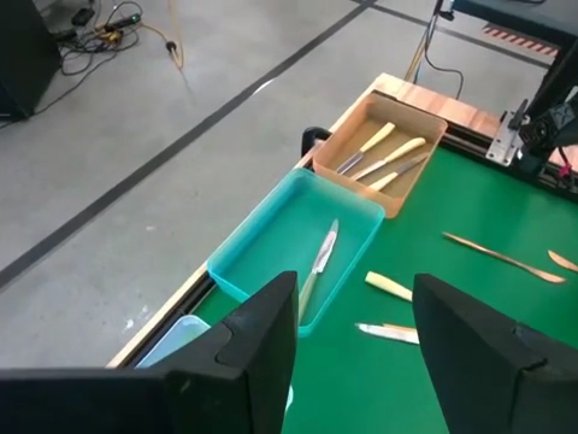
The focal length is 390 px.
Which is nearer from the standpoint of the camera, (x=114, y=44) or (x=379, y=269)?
(x=379, y=269)

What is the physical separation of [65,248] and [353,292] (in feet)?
5.047

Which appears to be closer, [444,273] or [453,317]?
[453,317]

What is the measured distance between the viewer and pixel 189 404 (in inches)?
1.58

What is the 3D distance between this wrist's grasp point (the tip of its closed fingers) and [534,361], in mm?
54

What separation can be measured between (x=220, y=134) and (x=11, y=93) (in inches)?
42.65

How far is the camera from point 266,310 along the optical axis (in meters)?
0.081

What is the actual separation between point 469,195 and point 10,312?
5.563 feet

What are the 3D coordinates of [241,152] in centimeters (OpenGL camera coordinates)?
(-24.3, 33.6, -207.5)

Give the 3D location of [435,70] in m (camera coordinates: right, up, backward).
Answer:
(0.986, 0.984, -2.552)

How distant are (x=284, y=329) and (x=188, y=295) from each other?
0.555 m

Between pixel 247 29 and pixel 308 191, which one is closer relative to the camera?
pixel 308 191

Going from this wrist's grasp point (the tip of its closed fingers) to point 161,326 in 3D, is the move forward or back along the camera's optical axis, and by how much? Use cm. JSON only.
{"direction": "forward", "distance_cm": 47.4}

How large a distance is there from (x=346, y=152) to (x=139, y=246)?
4.023ft

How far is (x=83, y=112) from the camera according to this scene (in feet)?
7.530

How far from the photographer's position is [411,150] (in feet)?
2.679

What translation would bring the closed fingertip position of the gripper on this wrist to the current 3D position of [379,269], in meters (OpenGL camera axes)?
(0.135, -0.069, -0.541)

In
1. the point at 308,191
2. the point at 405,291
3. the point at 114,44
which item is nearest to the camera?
the point at 405,291

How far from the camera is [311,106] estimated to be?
7.547 ft

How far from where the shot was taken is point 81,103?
2.348 meters

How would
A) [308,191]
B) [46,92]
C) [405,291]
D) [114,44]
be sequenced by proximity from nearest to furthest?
1. [405,291]
2. [308,191]
3. [46,92]
4. [114,44]

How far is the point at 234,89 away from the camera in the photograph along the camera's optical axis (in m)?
2.406

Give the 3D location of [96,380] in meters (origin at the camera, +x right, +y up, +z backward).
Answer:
(-0.017, -0.015, -0.036)

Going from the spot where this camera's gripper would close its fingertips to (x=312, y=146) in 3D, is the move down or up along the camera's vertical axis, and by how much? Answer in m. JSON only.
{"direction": "up", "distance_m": 0.171}

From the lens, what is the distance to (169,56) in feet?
8.637

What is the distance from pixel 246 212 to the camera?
183.0 cm

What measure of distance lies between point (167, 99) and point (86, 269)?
1.143 meters
